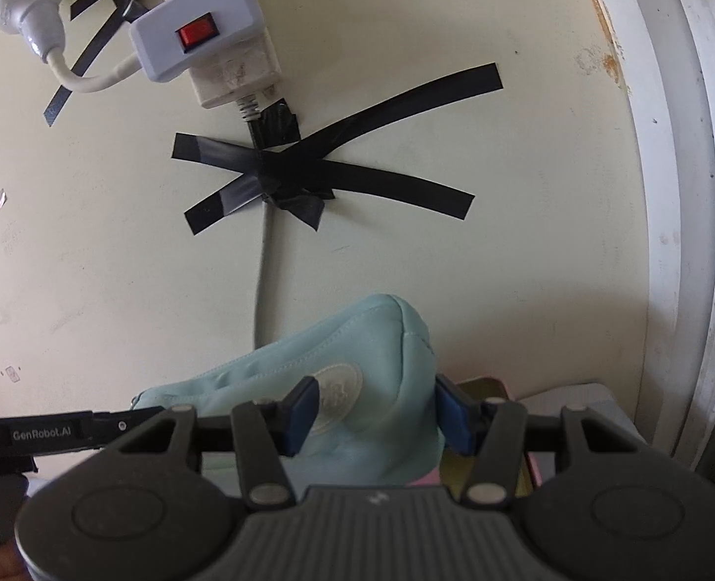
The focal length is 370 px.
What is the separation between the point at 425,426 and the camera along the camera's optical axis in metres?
0.120

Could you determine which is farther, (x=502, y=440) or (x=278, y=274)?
(x=278, y=274)

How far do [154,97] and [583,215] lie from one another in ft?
1.043

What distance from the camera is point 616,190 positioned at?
21.6 cm

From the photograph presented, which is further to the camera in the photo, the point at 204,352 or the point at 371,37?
the point at 204,352

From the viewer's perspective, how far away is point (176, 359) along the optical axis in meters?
0.296

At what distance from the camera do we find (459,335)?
0.272m

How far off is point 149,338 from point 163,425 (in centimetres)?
24.8

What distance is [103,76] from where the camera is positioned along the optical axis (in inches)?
5.61

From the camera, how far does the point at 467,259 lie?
9.70 inches

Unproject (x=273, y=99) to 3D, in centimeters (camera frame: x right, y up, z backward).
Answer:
(-5.3, 11.9, -20.5)

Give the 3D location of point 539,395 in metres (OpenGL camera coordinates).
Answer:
(0.159, -0.092, -0.287)

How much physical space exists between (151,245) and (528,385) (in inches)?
13.08

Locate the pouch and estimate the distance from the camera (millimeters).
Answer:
(368, 344), 144 millimeters

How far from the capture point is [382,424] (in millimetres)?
116

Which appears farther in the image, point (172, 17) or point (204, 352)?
point (204, 352)

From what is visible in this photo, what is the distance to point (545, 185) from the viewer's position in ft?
0.726

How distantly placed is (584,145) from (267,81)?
21.1cm
